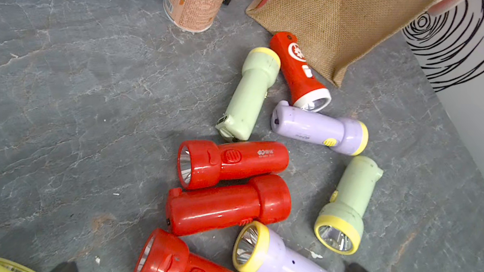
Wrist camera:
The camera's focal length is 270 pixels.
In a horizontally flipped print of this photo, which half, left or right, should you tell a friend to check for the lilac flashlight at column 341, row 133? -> left
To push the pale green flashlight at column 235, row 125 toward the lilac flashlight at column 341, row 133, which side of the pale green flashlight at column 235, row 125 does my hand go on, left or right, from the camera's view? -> left
